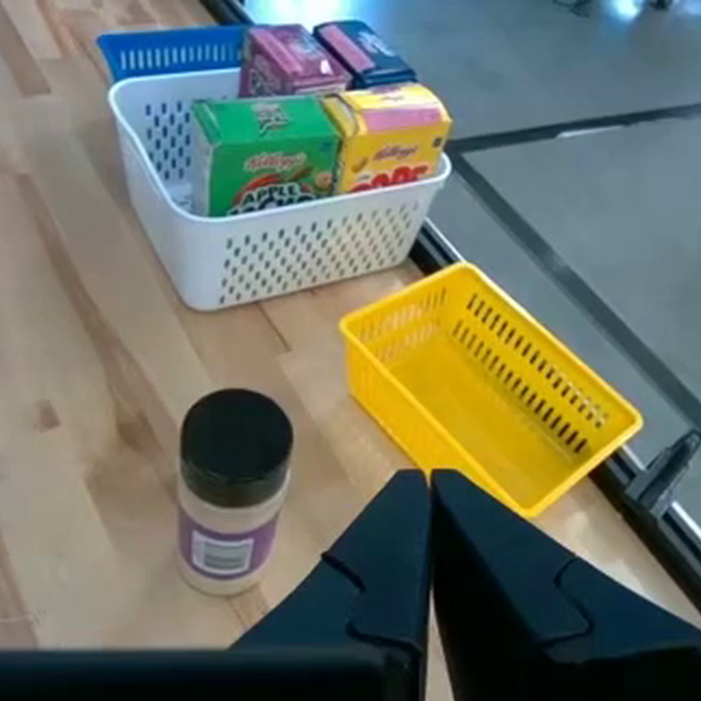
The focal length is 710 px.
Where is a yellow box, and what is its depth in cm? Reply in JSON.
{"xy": [391, 120], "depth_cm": 41.1}
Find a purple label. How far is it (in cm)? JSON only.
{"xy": [222, 554], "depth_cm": 31.7}
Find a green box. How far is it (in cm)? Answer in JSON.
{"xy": [265, 139], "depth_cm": 37.8}
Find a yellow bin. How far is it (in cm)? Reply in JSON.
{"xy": [498, 411], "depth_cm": 45.5}
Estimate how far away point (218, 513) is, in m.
0.289
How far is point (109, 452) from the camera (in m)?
0.385
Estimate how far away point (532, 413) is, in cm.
45.2
